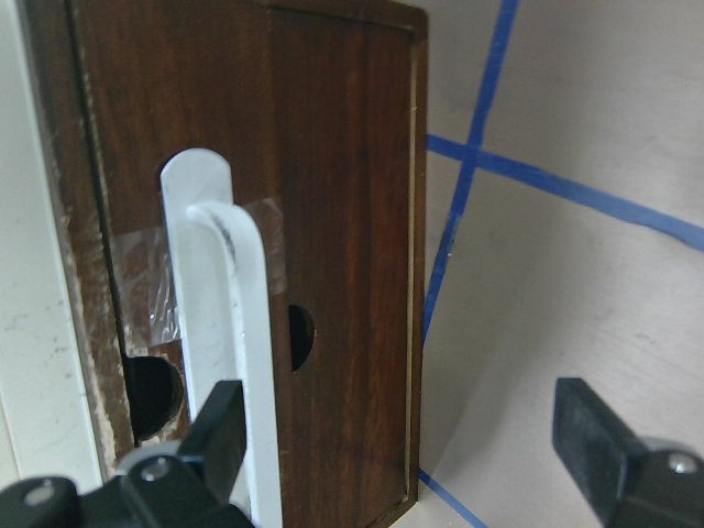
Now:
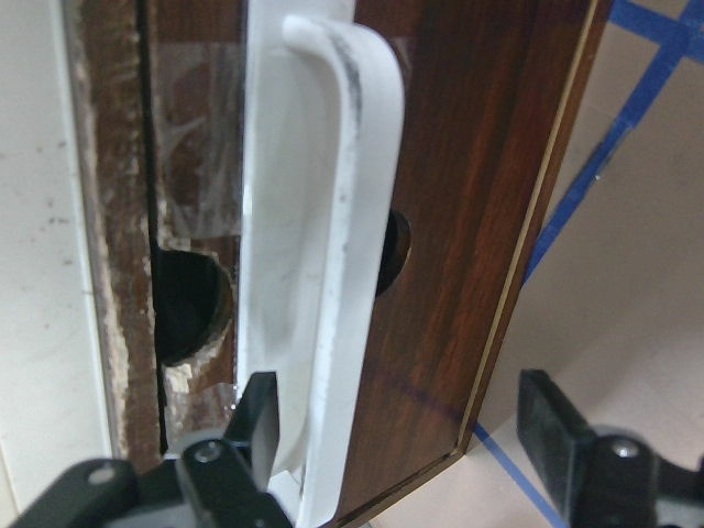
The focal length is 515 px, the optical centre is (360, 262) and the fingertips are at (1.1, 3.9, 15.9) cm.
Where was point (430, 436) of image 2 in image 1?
[377, 485]
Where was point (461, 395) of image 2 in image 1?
[396, 444]
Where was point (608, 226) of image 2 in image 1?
[465, 287]
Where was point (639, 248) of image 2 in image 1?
[488, 299]
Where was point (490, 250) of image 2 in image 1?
[384, 321]
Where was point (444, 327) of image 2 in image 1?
[363, 387]
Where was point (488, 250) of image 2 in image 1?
[383, 321]
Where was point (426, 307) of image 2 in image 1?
[341, 373]
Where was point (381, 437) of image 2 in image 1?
[329, 489]
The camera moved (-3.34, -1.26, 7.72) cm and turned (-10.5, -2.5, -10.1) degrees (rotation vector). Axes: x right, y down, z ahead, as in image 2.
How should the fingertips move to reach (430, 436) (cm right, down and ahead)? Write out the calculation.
Match in image 1: (377, 485)
Lens distortion: small
Corrected for the turn = (377, 485) rotated by (10.5, 2.5, 10.1) degrees = (369, 382)
Parallax in x = 369 - 430 = -61 px
Pixels from centre = 369 - 360 = 9 px
Depth = (focal length * move right - pixels from centre * move ahead) / parallax = (515 * (-3.34) - 9 * 7.72) / (-61) = (-1720.1 - 69.48) / (-61) = -1789.58 / (-61) = 29.3 cm
Right of the camera = (x - centre x) * depth / focal length = (430 - 360) * 29.3 / 515 = 4.0 cm
Down from the camera = (y - centre y) * depth / focal length = (436 - 262) * 29.3 / 515 = 9.9 cm
From the fingertips = (right, down, depth) - fingertips = (4.0, 9.9, 29.3) - (1.1, 3.9, 15.9) = (2.9, 6.0, 13.4) cm
Would closing now pinch that exact spot? no
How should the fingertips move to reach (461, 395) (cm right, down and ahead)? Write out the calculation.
Match in image 1: (396, 444)
Lens distortion: small
Corrected for the turn = (396, 444) rotated by (10.5, 2.5, 10.1) degrees = (393, 349)
Parallax in x = 393 - 461 = -68 px
Pixels from centre = 393 - 360 = 33 px
Depth = (focal length * move right - pixels from centre * move ahead) / parallax = (515 * (-3.34) - 33 * 7.72) / (-68) = (-1720.1 - 254.76) / (-68) = -1974.86 / (-68) = 29.0 cm
Right of the camera = (x - centre x) * depth / focal length = (461 - 360) * 29.0 / 515 = 5.7 cm
Down from the camera = (y - centre y) * depth / focal length = (395 - 262) * 29.0 / 515 = 7.5 cm
From the fingertips = (right, down, depth) - fingertips = (5.7, 7.5, 29.0) - (1.1, 3.9, 15.9) = (4.6, 3.6, 13.1) cm
Would closing now pinch that exact spot? no
